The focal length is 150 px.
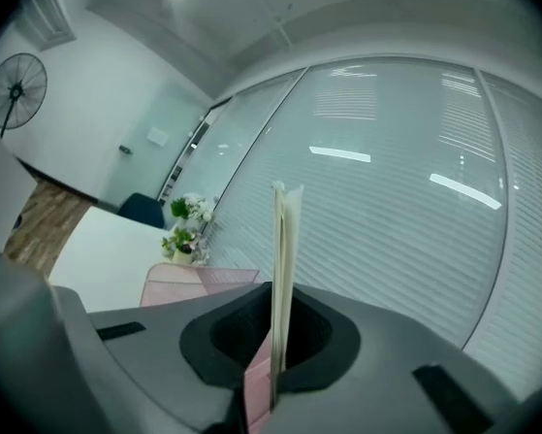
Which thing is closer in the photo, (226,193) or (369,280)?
(369,280)

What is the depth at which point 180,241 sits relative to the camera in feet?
2.15

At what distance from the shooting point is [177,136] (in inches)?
83.89

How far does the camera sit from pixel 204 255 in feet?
2.28

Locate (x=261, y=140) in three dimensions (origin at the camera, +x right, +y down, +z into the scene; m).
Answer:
(-0.059, -0.444, 0.780)

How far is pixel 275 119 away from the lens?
2.542 ft

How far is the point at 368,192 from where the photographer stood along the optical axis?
0.38 m

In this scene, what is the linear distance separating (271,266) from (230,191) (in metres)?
0.48

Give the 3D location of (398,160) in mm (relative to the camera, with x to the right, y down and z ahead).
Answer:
(393, -168, 342)

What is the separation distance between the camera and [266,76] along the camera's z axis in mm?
1237

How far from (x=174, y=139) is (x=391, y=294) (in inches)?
123.19

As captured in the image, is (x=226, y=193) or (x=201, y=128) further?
(x=201, y=128)

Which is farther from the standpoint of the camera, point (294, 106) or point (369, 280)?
point (294, 106)

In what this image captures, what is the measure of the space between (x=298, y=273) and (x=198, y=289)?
0.28 metres

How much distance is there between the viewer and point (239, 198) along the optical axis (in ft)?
2.34

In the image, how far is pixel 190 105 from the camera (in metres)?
2.04

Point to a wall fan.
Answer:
(15,87)

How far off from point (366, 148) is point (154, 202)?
1694 millimetres
